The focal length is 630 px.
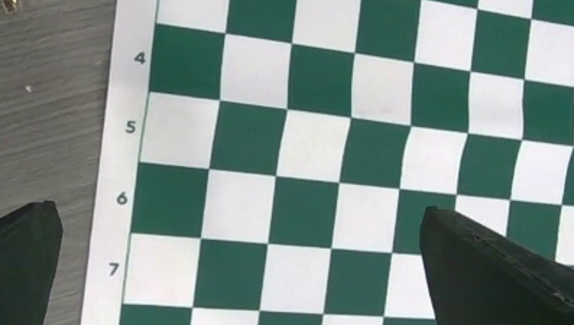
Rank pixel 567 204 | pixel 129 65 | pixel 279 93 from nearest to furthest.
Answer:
1. pixel 129 65
2. pixel 279 93
3. pixel 567 204

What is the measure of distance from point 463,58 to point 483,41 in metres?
0.017

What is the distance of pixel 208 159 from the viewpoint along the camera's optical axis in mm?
330

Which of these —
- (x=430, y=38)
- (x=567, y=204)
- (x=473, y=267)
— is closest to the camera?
(x=473, y=267)

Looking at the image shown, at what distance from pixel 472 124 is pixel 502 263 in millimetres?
281

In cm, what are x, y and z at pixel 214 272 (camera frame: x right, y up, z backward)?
(-3.9, -5.9, -33.5)

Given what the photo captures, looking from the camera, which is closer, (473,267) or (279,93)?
(473,267)

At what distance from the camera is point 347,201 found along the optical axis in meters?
0.355

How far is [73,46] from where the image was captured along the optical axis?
30.8cm

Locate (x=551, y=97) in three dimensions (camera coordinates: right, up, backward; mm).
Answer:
(161, 40, -390)

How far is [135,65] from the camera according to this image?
31.5cm

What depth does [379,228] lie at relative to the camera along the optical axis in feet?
1.186

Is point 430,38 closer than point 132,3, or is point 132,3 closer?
point 132,3

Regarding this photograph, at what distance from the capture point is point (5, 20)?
0.977 ft

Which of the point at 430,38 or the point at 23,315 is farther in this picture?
the point at 430,38

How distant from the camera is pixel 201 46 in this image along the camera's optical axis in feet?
1.069

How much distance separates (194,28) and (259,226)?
111 millimetres

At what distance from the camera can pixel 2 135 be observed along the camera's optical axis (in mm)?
301

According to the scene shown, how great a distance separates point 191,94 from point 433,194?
0.152 m

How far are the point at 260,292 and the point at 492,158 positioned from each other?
15.9cm

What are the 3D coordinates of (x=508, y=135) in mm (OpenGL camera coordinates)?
(132, 17, -382)

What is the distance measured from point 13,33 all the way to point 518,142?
0.292 m

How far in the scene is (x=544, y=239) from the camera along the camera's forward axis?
394mm
